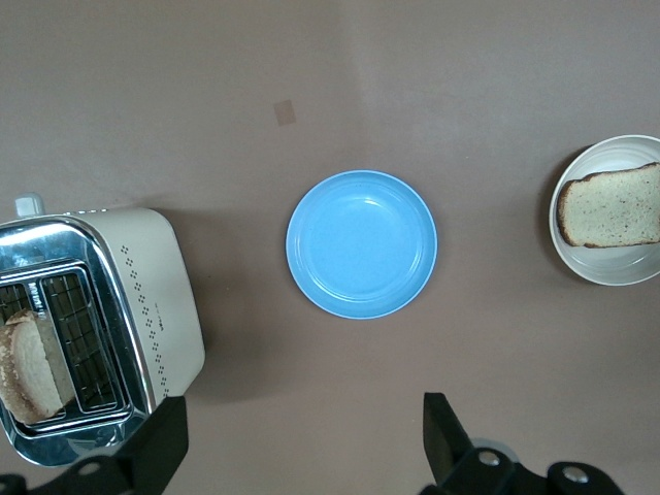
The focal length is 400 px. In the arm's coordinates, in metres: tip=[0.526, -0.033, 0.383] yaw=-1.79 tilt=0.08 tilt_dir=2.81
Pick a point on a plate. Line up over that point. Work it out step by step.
Plate: pixel (361, 234)
Where the gripper would land: (328, 250)
Offset right in the image ≈ 0.046 m
Offset up in the image ≈ 0.020 m
Image right, in the arm's axes = (cos(yaw), sin(yaw)) = (cos(-1.79), sin(-1.79)) = (-0.217, -0.976)
Image up, in the arm's axes = (-sin(yaw), cos(yaw)) = (0.976, -0.217)
Move = offset right × image right + offset up × image up = 0.046 × (-0.217, -0.976) + 0.020 × (0.976, -0.217) = (0.010, -0.049) m
New position = tip + move = (0.526, -0.033) + (0.010, -0.049) = (0.536, -0.082) m
Length of the move = √(0.010² + (-0.049)²) = 0.050 m
Lined up already (within 0.02 m)? 0.050 ≥ 0.02, so no
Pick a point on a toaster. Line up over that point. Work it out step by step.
Toaster: pixel (101, 272)
Where the gripper would land: (328, 250)
Offset right in the image ≈ -0.207 m
Offset up in the image ≈ 0.012 m, after correcting for the viewing angle (in raw pixels, the point is below the landing spot)
Image right, in the arm's axes = (cos(yaw), sin(yaw)) = (cos(-1.79), sin(-1.79)) = (-0.217, -0.976)
Image up, in the arm's axes = (-sin(yaw), cos(yaw)) = (0.976, -0.217)
Move = offset right × image right + offset up × image up = -0.207 × (-0.217, -0.976) + 0.012 × (0.976, -0.217) = (0.057, 0.199) m
New position = tip + move = (0.526, -0.033) + (0.057, 0.199) = (0.583, 0.166) m
Length of the move = √(0.057² + 0.199²) = 0.207 m
Lined up already (within 0.02 m)? 0.207 ≥ 0.02, so no
